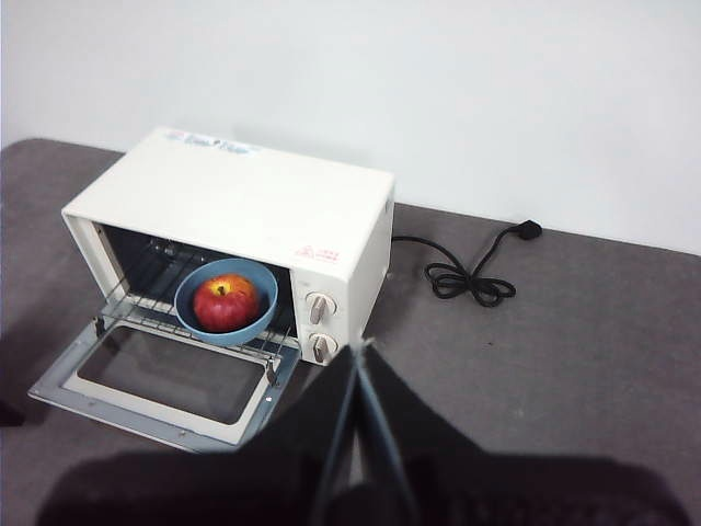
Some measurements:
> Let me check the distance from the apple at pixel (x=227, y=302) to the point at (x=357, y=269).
15.7 cm
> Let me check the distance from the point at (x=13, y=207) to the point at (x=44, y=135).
23.2 cm
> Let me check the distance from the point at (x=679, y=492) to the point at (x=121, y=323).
74.9 cm
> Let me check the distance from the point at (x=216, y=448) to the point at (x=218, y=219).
27.3 cm
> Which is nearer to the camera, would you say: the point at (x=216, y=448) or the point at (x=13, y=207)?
the point at (x=216, y=448)
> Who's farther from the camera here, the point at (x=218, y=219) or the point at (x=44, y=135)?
the point at (x=44, y=135)
